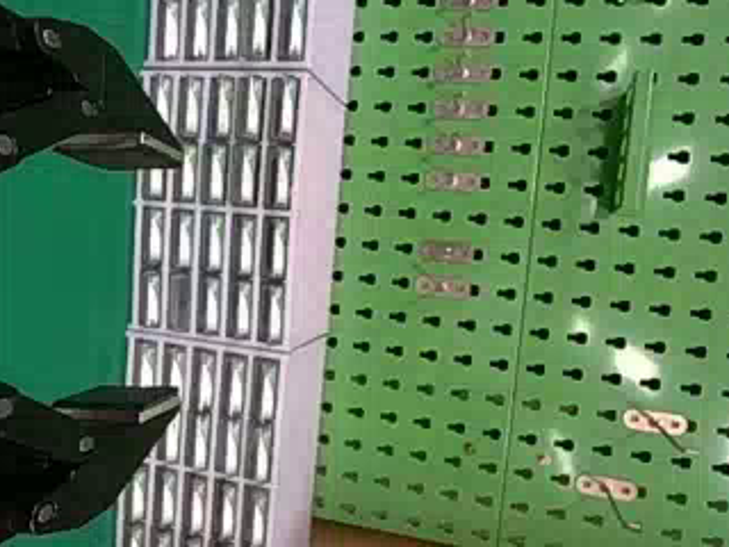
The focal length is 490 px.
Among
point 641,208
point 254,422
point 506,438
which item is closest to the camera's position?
point 641,208

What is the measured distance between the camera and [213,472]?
61.8 centimetres

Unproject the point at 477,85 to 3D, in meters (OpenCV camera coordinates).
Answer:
(0.156, -0.260, 0.674)

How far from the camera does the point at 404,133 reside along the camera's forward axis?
703 millimetres

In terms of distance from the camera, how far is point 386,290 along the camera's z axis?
2.357 feet

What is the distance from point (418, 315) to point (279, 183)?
273 millimetres

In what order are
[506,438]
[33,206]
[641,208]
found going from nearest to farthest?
[33,206] → [641,208] → [506,438]

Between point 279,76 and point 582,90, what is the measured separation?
15.48 inches

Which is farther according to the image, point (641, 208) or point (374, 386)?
point (374, 386)

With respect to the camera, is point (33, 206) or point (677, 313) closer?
point (33, 206)

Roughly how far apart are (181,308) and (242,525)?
0.917ft

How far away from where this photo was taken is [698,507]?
61.7cm

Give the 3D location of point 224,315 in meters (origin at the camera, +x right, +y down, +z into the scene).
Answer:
(-0.171, 0.052, 0.612)

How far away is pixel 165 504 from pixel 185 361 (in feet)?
0.617

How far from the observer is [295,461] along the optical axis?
0.662 m

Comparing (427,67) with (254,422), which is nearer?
(254,422)

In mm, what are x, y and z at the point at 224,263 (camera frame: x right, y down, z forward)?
(-169, -12, 607)

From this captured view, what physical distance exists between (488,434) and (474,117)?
453mm

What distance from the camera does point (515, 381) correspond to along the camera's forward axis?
0.674 m

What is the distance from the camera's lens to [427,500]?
712mm

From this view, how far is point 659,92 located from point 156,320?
711mm

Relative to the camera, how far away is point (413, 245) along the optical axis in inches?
27.84

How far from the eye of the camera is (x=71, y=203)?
0.554 metres
